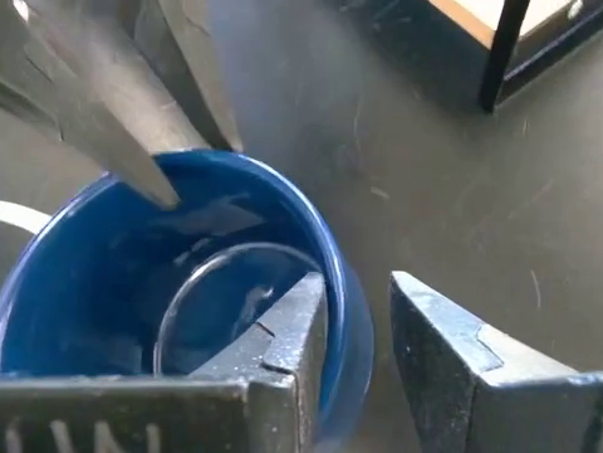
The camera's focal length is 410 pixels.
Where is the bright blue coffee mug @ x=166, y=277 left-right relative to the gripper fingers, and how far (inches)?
left 2.9 inches
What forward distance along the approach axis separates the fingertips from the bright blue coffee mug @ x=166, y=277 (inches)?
1.8 inches
